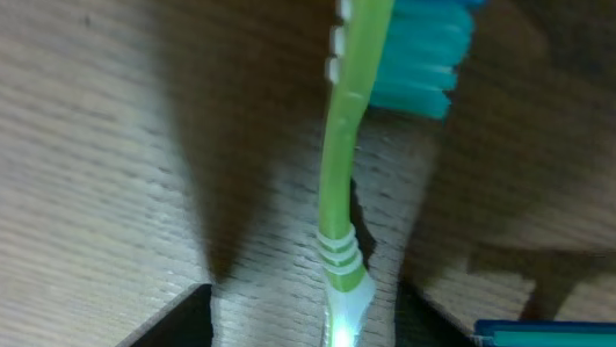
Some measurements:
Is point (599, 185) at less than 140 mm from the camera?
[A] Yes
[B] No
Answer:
A
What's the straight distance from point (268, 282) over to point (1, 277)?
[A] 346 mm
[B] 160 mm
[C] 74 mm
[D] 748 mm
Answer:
C
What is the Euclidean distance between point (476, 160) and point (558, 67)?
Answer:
20 mm
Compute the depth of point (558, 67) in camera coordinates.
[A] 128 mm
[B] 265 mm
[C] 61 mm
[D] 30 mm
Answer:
C
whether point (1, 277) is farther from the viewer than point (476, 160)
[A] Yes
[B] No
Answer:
A
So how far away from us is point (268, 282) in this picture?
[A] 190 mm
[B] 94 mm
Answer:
B
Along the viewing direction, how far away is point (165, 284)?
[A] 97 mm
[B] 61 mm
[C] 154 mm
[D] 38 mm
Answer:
A
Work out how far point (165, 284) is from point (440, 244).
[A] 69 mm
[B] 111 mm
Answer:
A
